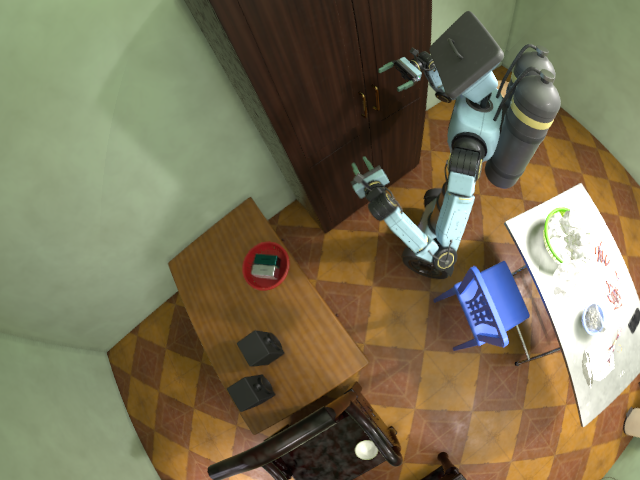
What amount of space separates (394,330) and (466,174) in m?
1.33

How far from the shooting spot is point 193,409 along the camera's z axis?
184.2cm

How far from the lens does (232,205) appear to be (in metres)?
1.95

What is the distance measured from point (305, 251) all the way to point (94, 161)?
5.192ft

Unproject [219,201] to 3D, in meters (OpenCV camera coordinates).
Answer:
(-0.693, -0.266, 1.836)

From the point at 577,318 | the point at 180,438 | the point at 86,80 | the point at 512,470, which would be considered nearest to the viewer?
the point at 86,80

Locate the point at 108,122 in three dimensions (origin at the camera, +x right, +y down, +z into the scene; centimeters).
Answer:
(-98.6, -54.8, 96.3)

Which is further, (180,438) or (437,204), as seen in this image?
(180,438)

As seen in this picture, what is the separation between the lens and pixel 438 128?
2.34m

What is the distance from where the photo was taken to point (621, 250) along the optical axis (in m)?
1.49

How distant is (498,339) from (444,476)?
3.246 feet

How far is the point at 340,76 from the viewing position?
1.05 meters

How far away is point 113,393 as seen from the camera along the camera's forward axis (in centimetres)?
192.4

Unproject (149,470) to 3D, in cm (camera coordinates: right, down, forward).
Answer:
(-155.3, 209.9, 159.0)

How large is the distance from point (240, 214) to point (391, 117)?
1.20 m

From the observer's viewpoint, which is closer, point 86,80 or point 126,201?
point 86,80

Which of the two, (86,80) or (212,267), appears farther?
(212,267)

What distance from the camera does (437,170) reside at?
2.18m

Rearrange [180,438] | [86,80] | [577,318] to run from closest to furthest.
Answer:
[86,80]
[577,318]
[180,438]

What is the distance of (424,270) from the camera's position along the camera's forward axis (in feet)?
5.99

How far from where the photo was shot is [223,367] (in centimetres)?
154.3

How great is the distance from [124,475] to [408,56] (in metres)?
3.56

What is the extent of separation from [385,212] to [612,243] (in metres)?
1.46
